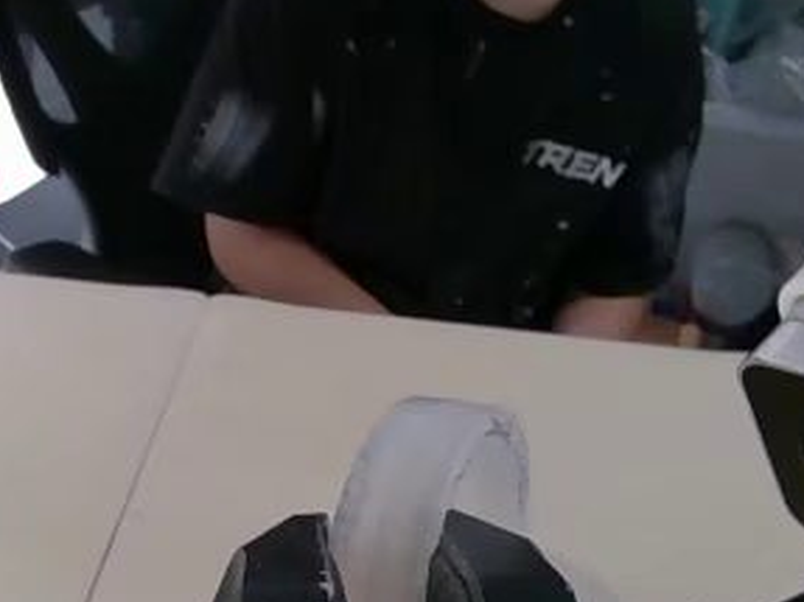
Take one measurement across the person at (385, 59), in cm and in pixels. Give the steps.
Physical span ≈ 42.9 cm
Opposite edges: (205, 55), (701, 66)
Span in pixels = sqrt((701 - 205)^2 + (66 - 55)^2) = 496 px
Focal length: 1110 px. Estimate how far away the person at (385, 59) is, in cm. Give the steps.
Depth = focal length * physical span / span in pixels = 1110 * 42.9 / 496 = 96.0 cm
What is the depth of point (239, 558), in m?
0.089
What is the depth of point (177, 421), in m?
0.540
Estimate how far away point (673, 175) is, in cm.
99.3
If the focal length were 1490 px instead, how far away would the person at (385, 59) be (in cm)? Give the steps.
Depth = focal length * physical span / span in pixels = 1490 * 42.9 / 496 = 128.9 cm
